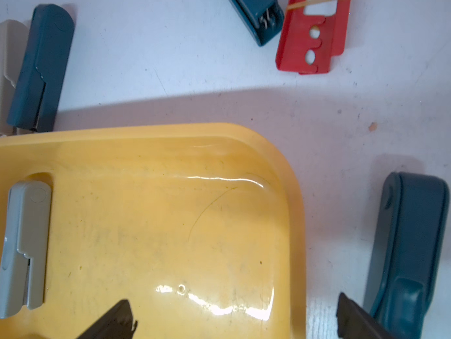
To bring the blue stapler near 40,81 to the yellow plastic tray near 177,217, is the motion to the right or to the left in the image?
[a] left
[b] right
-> [b]
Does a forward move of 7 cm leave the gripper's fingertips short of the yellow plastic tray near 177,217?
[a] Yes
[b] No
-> [a]
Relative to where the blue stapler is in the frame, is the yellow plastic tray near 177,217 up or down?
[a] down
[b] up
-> [a]
